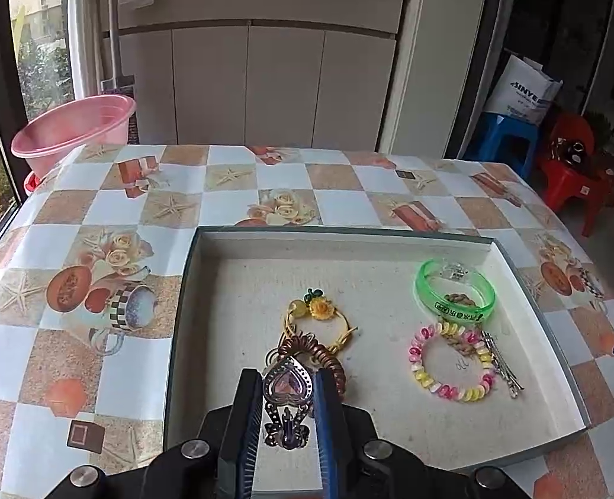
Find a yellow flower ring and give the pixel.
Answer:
[321, 309]

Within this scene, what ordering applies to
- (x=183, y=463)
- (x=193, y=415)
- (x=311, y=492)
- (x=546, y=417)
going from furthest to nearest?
(x=546, y=417), (x=193, y=415), (x=311, y=492), (x=183, y=463)

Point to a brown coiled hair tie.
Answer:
(312, 352)

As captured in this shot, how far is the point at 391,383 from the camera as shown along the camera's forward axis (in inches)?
9.46

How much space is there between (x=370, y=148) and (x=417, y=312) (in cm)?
143.5

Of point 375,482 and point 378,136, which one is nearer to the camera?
point 375,482

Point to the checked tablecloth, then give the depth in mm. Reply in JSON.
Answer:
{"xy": [96, 260], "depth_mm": 292}

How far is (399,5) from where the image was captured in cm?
116.4

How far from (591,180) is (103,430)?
2.062 m

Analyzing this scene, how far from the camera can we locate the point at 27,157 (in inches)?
28.05

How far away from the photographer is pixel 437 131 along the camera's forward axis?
143.1cm

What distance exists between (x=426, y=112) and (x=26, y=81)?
1.503 meters

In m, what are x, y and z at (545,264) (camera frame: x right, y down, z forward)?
(0.290, 0.011, 0.376)

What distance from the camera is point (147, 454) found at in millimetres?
182

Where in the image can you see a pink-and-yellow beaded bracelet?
[449, 364]

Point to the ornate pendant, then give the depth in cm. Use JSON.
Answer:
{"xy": [286, 395], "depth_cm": 11.8}

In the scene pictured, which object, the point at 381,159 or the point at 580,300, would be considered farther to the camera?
the point at 381,159

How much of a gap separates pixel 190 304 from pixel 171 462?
19.8 cm

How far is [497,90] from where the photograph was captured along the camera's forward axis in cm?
136.3

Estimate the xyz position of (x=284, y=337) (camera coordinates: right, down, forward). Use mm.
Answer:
(-16, 63, 259)

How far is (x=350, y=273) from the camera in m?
0.323

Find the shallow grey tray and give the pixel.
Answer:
[546, 322]

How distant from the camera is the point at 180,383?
0.670ft
